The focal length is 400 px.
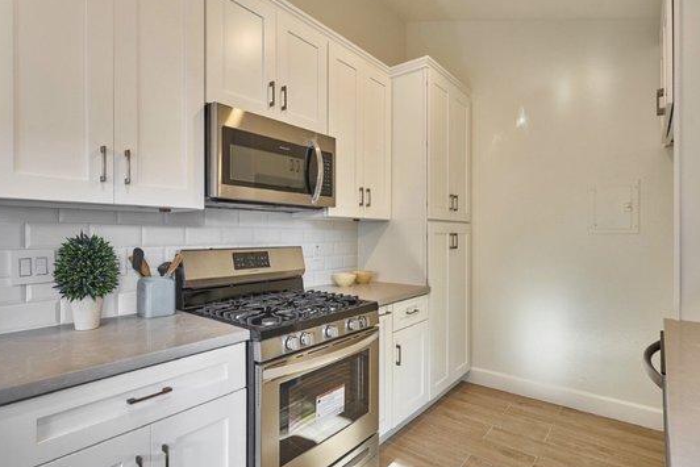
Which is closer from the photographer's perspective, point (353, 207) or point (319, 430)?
point (319, 430)

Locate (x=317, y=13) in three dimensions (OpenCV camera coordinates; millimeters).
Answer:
(-215, -1481, 2686)

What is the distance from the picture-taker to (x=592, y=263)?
8.94 feet

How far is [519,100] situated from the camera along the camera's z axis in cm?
301

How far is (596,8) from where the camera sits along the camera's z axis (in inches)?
101

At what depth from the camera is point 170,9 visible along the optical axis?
5.12ft

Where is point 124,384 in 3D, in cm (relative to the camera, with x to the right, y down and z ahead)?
(-63, 42, 112)

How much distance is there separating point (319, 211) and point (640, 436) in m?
2.43

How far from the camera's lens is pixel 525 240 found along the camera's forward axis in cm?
300

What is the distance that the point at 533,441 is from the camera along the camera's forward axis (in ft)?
7.74

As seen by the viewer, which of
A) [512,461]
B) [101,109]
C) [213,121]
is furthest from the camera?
[512,461]

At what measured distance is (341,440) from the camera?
71.8 inches

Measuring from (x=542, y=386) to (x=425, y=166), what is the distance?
1.87m

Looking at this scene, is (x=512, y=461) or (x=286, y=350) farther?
(x=512, y=461)

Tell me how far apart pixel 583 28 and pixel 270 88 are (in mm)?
2304

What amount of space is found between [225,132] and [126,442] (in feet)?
3.83

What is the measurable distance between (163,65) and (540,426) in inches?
114

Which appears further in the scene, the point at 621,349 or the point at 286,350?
the point at 621,349

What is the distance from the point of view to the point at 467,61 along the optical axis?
10.5ft

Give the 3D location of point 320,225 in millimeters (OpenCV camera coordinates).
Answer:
(-194, -52, 2641)

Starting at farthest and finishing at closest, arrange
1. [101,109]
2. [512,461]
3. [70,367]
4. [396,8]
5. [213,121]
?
1. [396,8]
2. [512,461]
3. [213,121]
4. [101,109]
5. [70,367]

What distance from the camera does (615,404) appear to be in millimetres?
2641

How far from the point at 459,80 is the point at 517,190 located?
97cm
